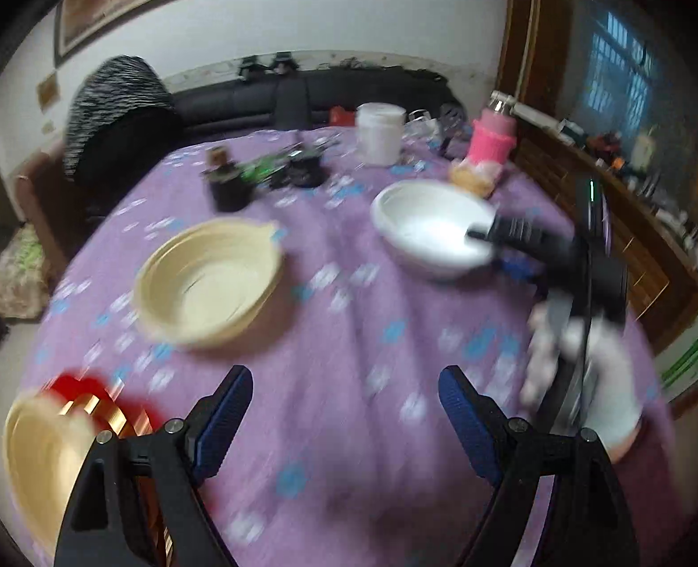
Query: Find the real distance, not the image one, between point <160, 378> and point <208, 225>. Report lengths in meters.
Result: About 0.162 m apart.
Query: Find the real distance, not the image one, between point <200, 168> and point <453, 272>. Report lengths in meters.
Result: About 0.502 m apart.
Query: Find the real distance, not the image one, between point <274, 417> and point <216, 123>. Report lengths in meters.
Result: About 1.477 m apart.
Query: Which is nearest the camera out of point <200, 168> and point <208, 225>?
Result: Point <208, 225> is in front.
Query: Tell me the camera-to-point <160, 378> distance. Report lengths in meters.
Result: 0.190 m or so.
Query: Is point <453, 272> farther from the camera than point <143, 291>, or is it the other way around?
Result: Point <453, 272>.
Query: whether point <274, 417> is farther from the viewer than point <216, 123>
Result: No
